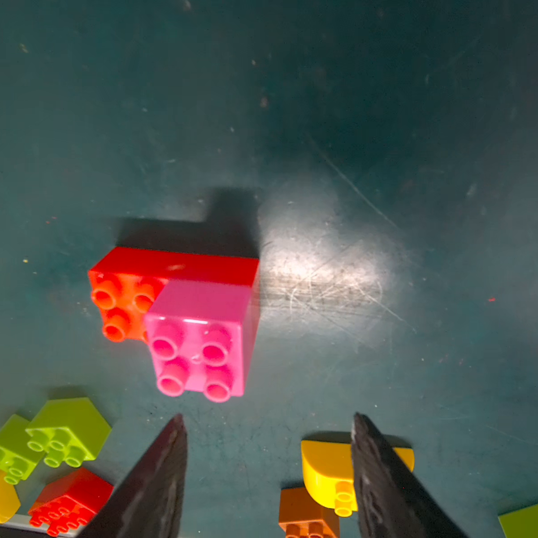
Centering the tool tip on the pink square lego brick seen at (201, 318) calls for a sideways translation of 19 mm left.
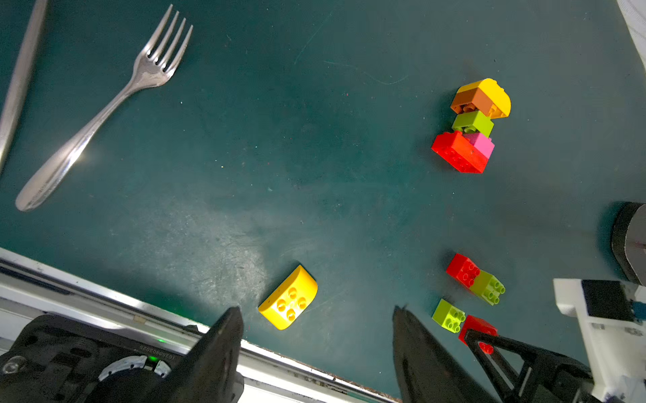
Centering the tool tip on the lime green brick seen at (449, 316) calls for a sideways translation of 180 mm right.
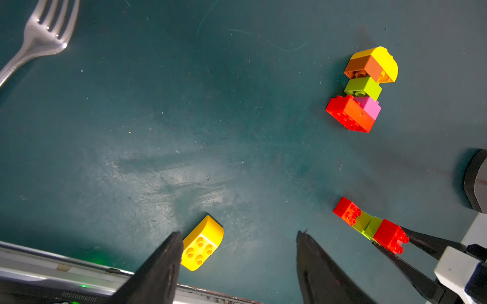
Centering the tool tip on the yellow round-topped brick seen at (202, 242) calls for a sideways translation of 46 mm left.
